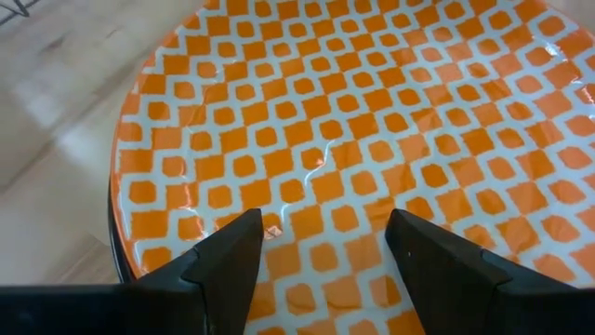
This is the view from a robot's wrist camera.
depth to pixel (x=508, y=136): 0.126 meters.
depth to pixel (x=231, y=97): 0.143 meters.
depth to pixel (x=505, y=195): 0.114 meters.
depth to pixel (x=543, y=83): 0.134 meters.
